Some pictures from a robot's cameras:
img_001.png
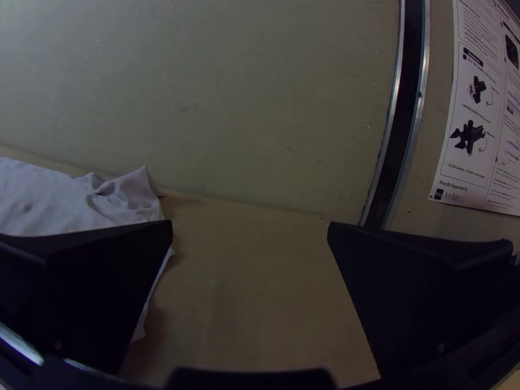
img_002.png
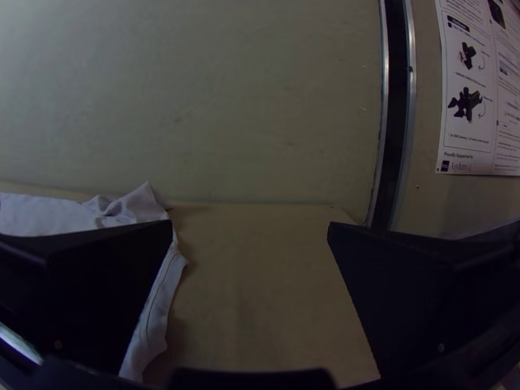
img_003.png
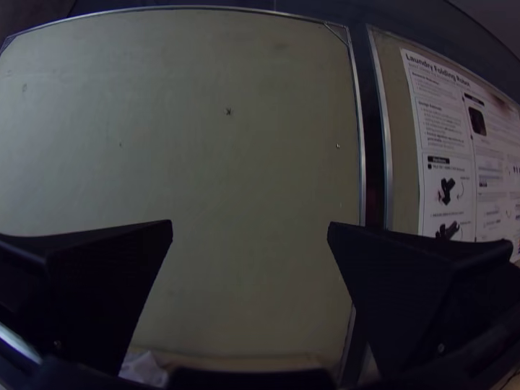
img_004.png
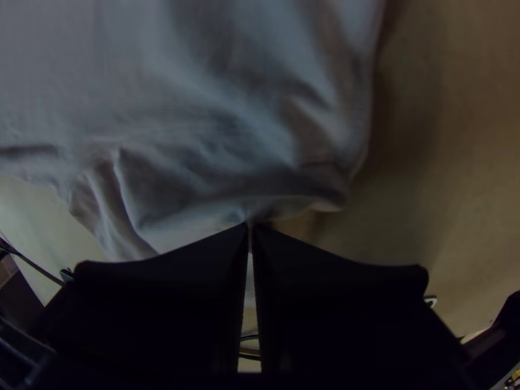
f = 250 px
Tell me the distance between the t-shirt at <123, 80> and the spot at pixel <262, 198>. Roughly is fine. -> 108 mm
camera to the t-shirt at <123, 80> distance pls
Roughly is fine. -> 121 mm
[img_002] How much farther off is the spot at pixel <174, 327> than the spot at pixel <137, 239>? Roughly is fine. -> 141 mm
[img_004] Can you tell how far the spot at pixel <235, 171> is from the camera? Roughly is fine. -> 127 mm
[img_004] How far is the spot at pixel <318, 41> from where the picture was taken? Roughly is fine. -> 83 mm
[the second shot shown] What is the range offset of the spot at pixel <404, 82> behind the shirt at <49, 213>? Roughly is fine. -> 139 mm
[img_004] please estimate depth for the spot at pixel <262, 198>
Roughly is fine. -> 127 mm
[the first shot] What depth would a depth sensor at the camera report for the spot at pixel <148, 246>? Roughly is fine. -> 85 mm
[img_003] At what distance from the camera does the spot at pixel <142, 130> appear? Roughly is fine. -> 589 mm
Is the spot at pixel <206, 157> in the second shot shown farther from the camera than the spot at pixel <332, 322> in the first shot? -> yes
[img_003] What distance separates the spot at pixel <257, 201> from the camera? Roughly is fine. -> 616 mm
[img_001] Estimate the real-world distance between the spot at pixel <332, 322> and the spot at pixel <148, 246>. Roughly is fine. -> 254 mm
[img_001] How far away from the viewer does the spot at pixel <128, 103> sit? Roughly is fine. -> 494 mm
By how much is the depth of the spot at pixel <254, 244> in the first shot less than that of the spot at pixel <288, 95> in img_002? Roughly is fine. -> 116 mm
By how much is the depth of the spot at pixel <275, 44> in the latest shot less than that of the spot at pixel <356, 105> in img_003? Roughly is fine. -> 575 mm
